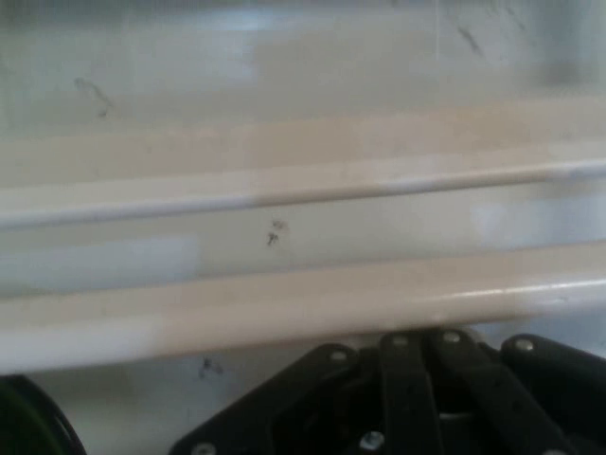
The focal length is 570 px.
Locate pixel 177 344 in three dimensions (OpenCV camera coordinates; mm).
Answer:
(-35, 33, 161)

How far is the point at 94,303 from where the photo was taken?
0.546 ft

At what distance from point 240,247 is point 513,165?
17.2cm

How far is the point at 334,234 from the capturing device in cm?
30.1

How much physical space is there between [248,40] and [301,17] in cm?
3.4

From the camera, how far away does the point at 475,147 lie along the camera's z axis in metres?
0.154

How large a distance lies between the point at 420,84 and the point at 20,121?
0.728 feet

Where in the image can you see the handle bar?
(303, 309)

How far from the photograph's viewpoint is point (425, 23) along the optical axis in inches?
13.16

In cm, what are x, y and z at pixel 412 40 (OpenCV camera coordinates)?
(6.3, -10.8, 33.3)

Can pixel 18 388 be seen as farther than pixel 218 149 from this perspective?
Yes

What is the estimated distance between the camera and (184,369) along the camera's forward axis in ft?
0.897

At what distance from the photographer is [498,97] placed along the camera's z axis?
32.8 centimetres

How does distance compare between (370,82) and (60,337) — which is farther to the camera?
(370,82)

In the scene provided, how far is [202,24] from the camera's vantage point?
334 mm

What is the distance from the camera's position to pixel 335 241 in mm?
299

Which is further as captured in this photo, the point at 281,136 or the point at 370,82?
the point at 370,82

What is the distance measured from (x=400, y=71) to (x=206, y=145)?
20.3 cm
